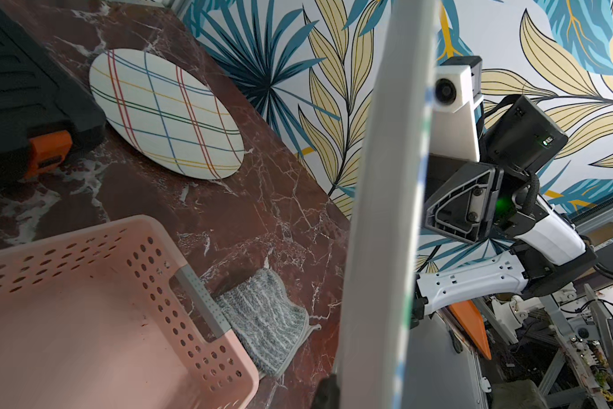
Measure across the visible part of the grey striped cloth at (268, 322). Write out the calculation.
Physical size ≈ 12.4 cm
Edges: (237, 285), (294, 354)
Size in the image = sqrt((294 - 237)^2 + (354 - 285)^2) = 89 px
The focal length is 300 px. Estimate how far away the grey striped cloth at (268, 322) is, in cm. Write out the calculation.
Distance from the camera = focal length * physical size / size in the image = 300 * 12.4 / 89 = 41.8 cm
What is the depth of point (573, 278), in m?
0.52
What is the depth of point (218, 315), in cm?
32.4
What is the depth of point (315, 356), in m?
0.51
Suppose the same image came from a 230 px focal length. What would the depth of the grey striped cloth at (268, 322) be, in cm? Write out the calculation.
Distance from the camera = focal length * physical size / size in the image = 230 * 12.4 / 89 = 32.0 cm
